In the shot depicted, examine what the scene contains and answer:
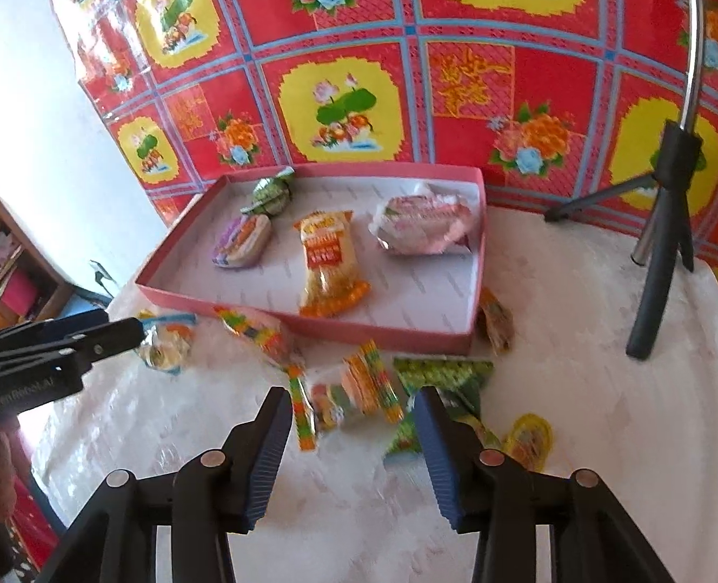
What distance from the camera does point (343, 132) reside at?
0.28 meters

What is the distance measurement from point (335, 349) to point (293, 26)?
0.26m

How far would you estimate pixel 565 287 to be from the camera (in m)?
0.21

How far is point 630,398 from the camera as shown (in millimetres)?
151

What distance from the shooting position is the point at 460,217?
0.21 meters

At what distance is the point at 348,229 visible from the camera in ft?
0.85

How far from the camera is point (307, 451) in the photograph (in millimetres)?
173

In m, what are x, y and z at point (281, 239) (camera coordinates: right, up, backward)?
(-0.070, 0.048, -0.294)

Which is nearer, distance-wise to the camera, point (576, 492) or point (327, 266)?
point (576, 492)

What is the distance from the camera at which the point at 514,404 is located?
17.0 cm

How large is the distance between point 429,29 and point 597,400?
27.5 cm

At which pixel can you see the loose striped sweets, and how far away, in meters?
(354, 395), 0.168 meters

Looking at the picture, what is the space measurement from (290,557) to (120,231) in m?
0.73

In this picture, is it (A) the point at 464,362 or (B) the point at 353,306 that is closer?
(A) the point at 464,362

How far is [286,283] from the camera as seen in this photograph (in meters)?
0.26

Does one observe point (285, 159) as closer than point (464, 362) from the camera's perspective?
No

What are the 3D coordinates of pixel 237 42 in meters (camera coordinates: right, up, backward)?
(-0.109, 0.228, -0.225)

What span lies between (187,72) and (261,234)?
0.676 feet
